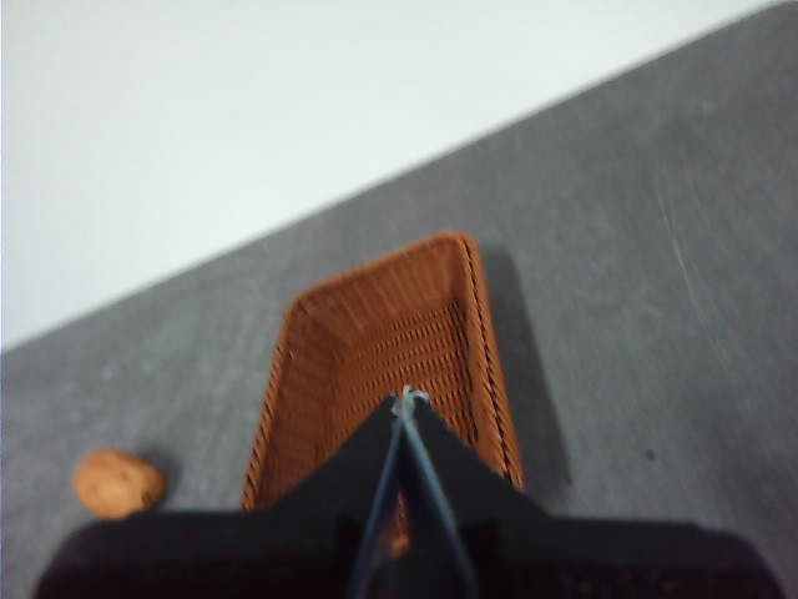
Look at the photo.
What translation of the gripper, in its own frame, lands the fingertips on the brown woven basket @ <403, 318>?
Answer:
left: 0.4 cm, down: 13.5 cm and forward: 36.4 cm
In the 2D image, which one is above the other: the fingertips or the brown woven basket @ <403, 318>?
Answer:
the brown woven basket @ <403, 318>
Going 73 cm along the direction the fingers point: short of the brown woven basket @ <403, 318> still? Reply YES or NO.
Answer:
NO
